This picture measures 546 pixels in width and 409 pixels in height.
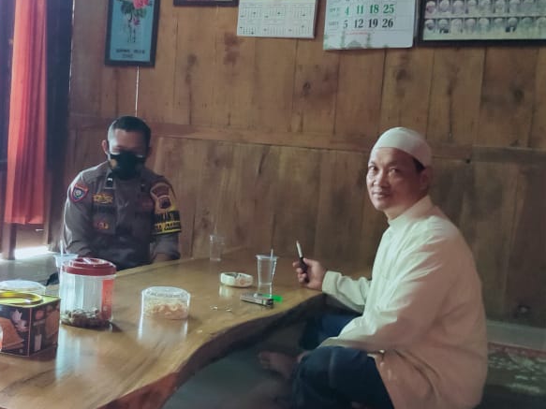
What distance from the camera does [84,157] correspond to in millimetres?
5180

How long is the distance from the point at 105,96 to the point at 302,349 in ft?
8.54

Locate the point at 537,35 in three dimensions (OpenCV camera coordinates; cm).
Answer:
(129, -84, 426)

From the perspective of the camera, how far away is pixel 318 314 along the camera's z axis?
3053 millimetres

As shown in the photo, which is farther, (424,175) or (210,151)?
(210,151)

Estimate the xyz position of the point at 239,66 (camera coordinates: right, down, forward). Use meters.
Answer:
(-0.20, -0.80, 4.82)

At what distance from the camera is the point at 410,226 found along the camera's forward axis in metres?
2.52

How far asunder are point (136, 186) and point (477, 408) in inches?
62.0

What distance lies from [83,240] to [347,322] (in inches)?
44.9

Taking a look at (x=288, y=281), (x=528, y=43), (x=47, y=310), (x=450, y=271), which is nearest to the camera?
(x=47, y=310)

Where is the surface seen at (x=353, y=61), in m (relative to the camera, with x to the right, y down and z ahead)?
(0.43, -0.78, 4.58)

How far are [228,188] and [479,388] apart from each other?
254 centimetres

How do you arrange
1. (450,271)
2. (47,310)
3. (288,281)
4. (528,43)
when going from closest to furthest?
(47,310)
(450,271)
(288,281)
(528,43)

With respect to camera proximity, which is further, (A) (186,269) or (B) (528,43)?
(B) (528,43)

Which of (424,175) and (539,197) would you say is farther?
(539,197)

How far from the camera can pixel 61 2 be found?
5.17m

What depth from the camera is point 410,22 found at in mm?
4434

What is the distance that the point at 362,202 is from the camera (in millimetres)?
4580

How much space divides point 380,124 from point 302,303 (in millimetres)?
2004

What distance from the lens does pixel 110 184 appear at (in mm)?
3390

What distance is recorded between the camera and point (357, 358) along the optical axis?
2.44m

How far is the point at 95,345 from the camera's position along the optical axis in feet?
6.16

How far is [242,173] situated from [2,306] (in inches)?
125
